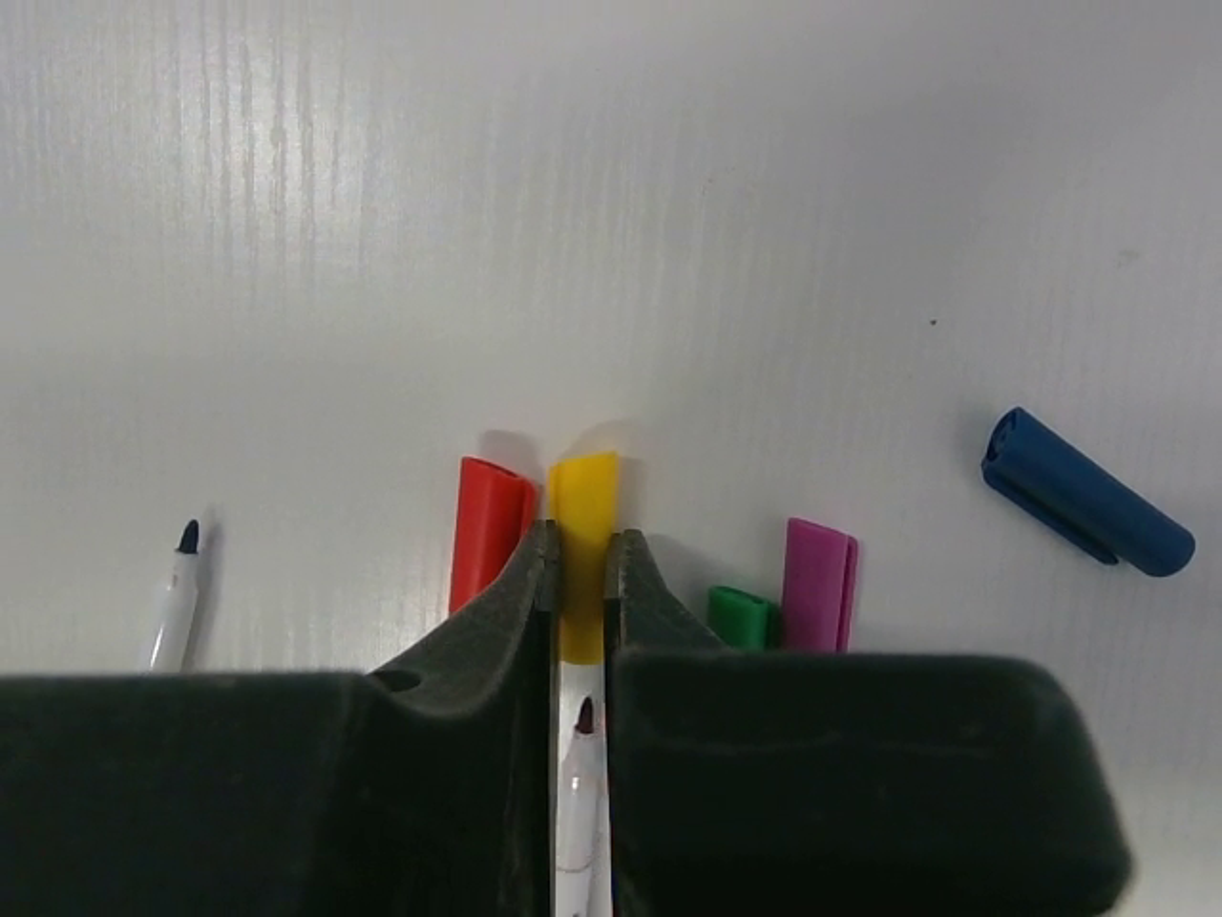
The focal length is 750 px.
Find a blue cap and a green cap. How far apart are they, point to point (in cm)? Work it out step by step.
Blue cap: pixel (1028, 467), depth ≈ 13.8 cm
Green cap: pixel (745, 619), depth ≈ 14.5 cm
Gap in the image plane ≈ 5.9 cm
Depth gap = 14.5 - 13.8 = 0.7 cm
Total distance = sqrt(gap in the image plane^2 + depth gap^2) = sqrt(5.9^2 + 0.7^2) = 5.9 cm
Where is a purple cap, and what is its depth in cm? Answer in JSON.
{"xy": [821, 554], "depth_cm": 14.3}
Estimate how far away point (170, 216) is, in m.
0.151
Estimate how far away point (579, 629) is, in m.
0.146
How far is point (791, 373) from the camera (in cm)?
14.7
